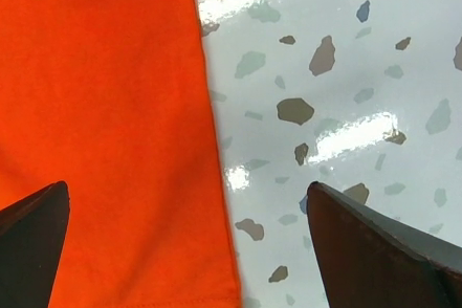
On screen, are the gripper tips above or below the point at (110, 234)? Above
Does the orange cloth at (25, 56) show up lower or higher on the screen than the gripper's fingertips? Higher
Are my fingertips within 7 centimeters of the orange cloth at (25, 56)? Nope
